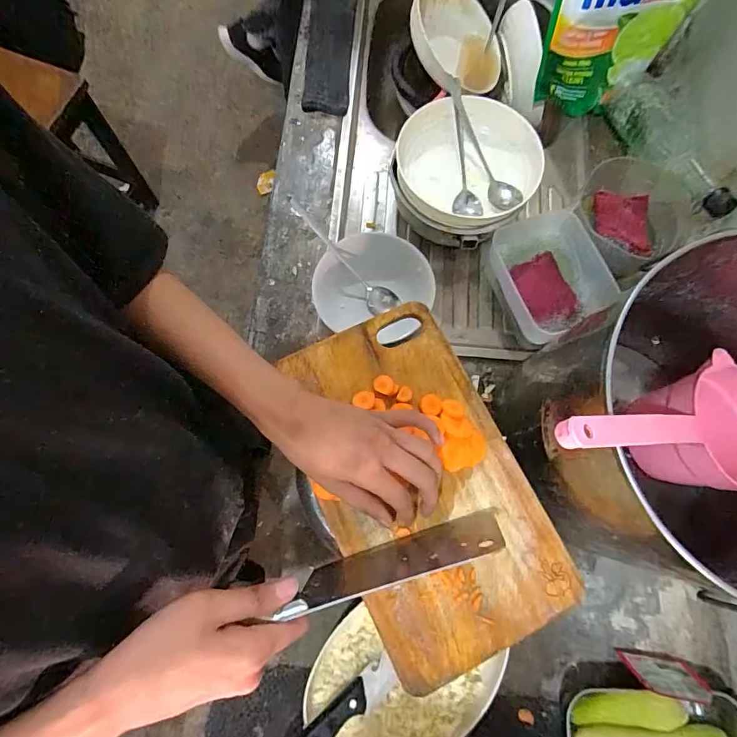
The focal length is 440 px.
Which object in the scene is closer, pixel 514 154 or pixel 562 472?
pixel 562 472

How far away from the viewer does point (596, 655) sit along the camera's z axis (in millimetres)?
512

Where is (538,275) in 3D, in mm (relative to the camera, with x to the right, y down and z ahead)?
(233, -127, 602)

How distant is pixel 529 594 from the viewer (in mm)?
380

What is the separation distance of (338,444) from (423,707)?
319 millimetres

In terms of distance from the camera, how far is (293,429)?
1.151ft

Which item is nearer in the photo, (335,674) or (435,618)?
(435,618)

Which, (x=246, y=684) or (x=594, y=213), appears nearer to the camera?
(x=246, y=684)

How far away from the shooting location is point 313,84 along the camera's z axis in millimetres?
707

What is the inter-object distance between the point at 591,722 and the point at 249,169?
1797mm

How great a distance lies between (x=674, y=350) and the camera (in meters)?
0.540

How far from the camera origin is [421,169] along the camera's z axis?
606 millimetres

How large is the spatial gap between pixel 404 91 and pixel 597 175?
37.4 cm

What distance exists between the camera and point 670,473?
1.519 ft

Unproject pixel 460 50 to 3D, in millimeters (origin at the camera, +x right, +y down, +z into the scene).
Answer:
(170, -586, 811)

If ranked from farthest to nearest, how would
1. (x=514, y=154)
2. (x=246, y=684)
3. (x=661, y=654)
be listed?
1. (x=514, y=154)
2. (x=661, y=654)
3. (x=246, y=684)

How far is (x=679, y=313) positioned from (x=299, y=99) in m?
0.635

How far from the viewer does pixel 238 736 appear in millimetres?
479

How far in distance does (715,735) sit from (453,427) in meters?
0.446

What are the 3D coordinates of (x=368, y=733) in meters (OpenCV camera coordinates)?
(0.000, 0.384, 0.463)

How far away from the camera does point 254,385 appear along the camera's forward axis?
0.367 metres

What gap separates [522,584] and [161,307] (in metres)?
0.388

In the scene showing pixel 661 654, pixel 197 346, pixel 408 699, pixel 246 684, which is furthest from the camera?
pixel 661 654
